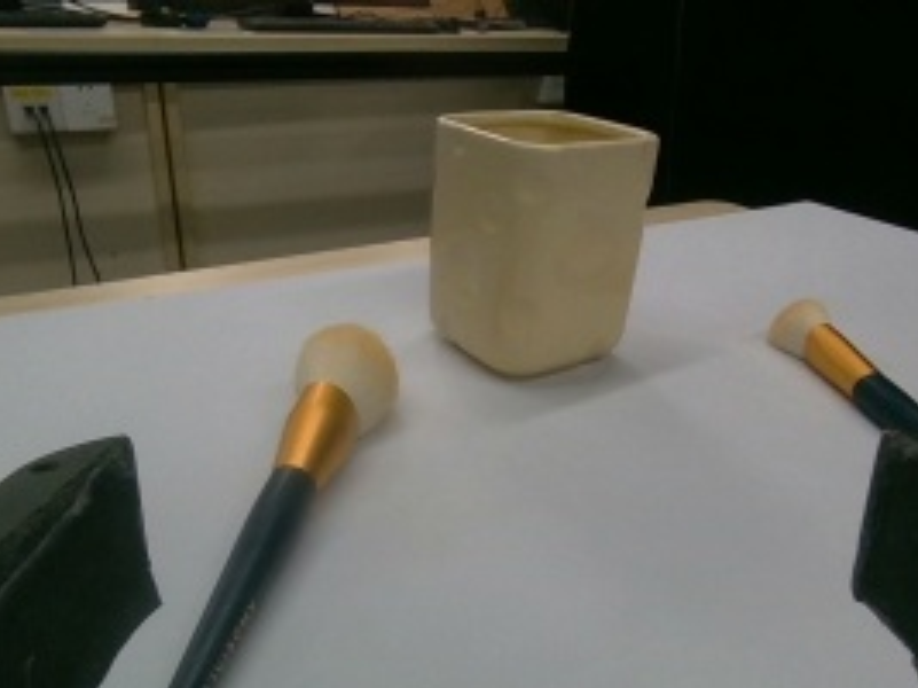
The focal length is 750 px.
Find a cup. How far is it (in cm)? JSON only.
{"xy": [544, 173], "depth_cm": 30.2}
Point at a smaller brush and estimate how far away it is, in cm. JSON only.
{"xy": [802, 335], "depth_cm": 38.2}
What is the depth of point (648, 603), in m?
0.233
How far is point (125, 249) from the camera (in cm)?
143.9
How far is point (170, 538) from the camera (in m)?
0.250
